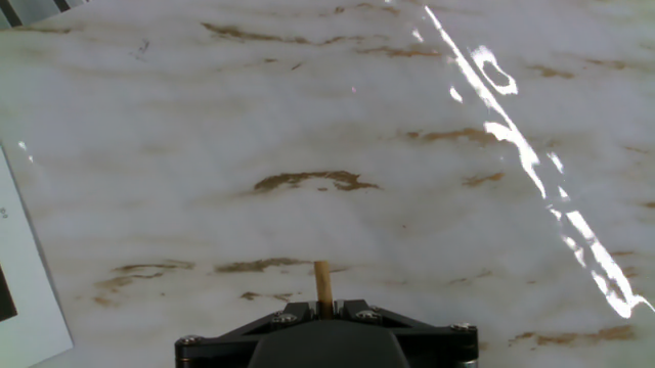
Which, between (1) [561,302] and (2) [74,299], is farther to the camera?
(1) [561,302]

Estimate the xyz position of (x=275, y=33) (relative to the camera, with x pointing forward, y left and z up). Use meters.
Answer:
(0.431, 0.052, 0.147)

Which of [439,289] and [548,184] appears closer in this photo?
[439,289]

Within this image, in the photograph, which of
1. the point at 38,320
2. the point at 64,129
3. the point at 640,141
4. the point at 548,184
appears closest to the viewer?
the point at 38,320

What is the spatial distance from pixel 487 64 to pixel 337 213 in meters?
0.23

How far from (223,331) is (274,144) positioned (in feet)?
0.52

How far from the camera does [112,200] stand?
363 millimetres

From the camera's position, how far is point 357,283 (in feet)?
1.28

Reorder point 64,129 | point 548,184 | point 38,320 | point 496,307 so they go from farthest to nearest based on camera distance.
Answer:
point 548,184 > point 496,307 > point 64,129 > point 38,320

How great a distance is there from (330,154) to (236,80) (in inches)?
4.17

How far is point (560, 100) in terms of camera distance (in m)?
0.48

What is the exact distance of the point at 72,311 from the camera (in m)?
0.34

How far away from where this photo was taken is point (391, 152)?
425 mm

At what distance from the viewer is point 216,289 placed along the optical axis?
36.3 centimetres

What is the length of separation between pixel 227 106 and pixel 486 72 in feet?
0.86

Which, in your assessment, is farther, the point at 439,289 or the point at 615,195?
the point at 615,195

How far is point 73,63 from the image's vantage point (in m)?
0.38

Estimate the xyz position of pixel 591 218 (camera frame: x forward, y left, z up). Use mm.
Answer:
(453, -253, -27)

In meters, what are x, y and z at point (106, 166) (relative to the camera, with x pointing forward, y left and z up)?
(0.368, 0.178, 0.020)

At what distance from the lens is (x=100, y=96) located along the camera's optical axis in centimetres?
38.1

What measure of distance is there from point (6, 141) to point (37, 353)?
162 millimetres

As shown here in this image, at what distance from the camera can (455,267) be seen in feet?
1.35

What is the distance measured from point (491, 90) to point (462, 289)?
0.663 feet
